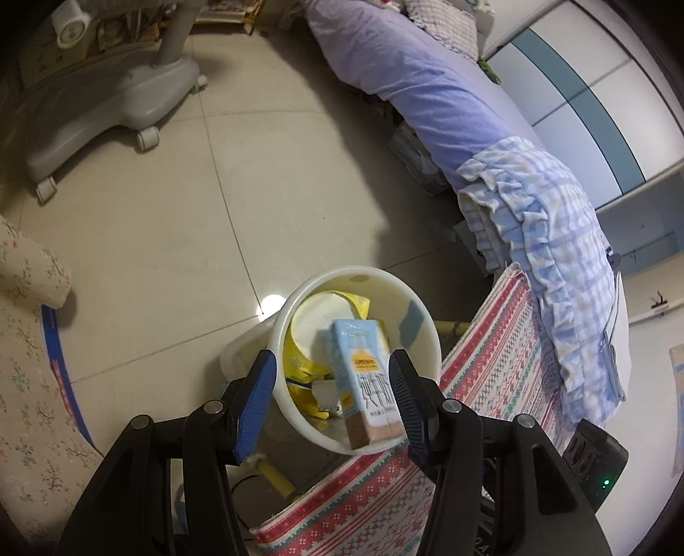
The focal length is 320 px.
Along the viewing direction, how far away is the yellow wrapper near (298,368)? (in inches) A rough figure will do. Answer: 11 in.
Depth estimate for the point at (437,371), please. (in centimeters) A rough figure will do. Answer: 29 cm.
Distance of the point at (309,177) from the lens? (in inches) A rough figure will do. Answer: 28 in.
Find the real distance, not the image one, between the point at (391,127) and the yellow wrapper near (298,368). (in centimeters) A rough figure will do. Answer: 101 cm.
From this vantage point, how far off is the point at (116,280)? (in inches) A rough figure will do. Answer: 17 in.
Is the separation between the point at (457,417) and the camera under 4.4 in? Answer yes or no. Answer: Yes.
